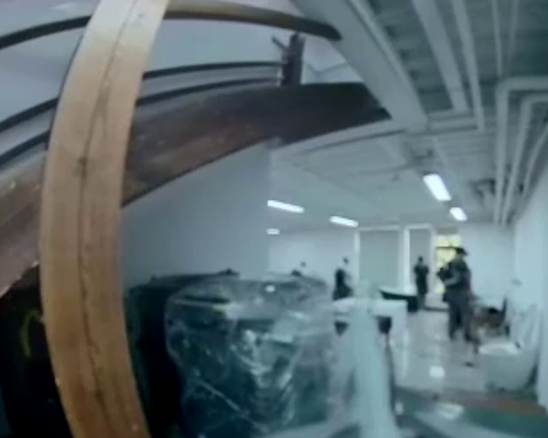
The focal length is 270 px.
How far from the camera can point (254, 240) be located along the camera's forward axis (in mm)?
2634

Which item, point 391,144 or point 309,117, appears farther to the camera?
point 391,144

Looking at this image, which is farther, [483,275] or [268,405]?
[483,275]

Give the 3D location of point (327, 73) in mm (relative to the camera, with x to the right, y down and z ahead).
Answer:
(723, -2429, 4356)

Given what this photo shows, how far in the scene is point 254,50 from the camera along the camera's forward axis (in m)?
2.91

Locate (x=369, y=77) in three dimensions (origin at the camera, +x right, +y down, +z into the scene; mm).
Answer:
(534, -928, 1606)

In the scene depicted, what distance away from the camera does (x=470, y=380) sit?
198.5cm

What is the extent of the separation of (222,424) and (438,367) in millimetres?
2906

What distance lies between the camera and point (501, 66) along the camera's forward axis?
107.8cm

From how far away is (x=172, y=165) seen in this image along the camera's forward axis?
30.64 inches

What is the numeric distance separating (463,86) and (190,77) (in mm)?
2117

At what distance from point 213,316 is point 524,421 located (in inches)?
86.43

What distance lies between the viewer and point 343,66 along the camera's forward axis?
165.40 inches

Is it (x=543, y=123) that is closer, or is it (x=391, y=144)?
(x=543, y=123)

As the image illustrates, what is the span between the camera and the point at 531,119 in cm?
146.8

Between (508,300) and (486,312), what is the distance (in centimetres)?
48.3

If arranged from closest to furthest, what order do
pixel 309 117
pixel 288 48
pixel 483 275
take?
pixel 309 117 → pixel 288 48 → pixel 483 275

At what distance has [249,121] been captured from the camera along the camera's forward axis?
3.209 ft

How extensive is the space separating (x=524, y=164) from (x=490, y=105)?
112.4cm

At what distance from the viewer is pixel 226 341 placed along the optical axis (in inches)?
34.43

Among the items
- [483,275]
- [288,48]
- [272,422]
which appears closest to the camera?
[272,422]

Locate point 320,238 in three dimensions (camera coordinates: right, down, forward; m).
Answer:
(0.904, 0.379, 5.416)

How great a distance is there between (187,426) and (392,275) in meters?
4.56
